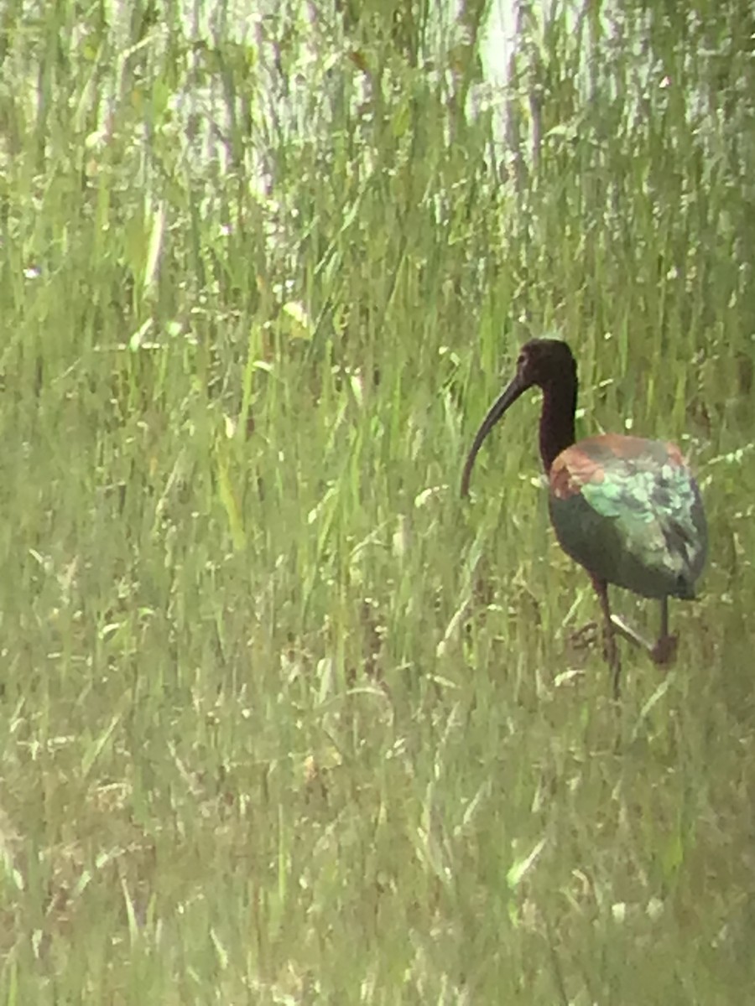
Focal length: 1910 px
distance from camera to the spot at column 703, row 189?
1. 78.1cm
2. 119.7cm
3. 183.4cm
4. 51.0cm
3.

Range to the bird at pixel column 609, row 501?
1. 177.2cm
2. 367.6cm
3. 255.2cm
1.

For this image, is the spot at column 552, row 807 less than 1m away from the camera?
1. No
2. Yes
1.

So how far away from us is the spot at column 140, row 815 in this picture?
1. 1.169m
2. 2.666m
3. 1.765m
3.

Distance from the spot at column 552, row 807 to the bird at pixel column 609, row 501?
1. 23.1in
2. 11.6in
2.

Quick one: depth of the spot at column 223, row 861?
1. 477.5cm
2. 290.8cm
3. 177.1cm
3.

